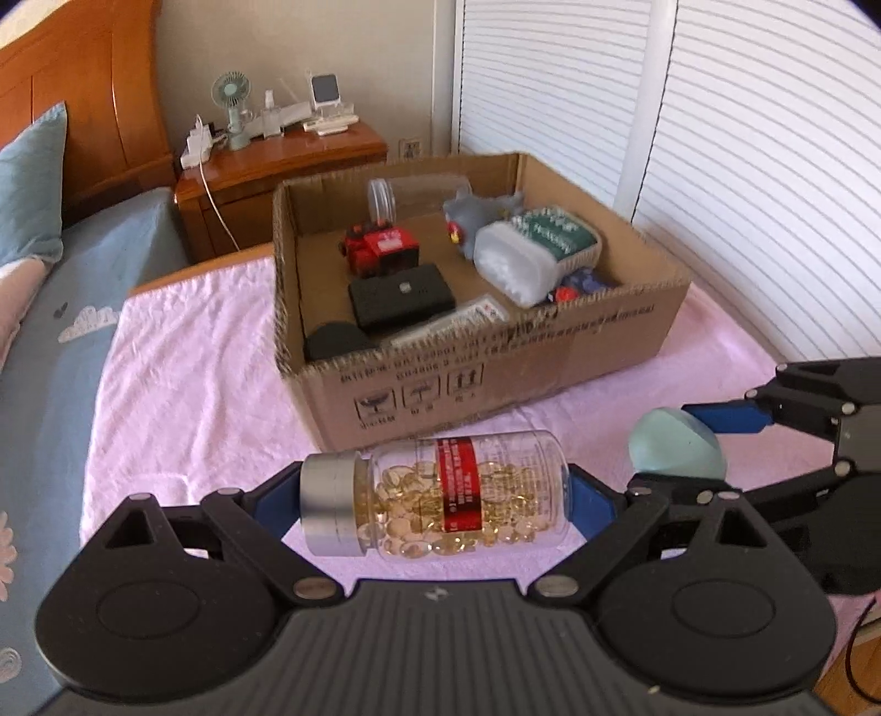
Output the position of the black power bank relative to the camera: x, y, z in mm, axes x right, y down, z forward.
(-20, -49, 275)
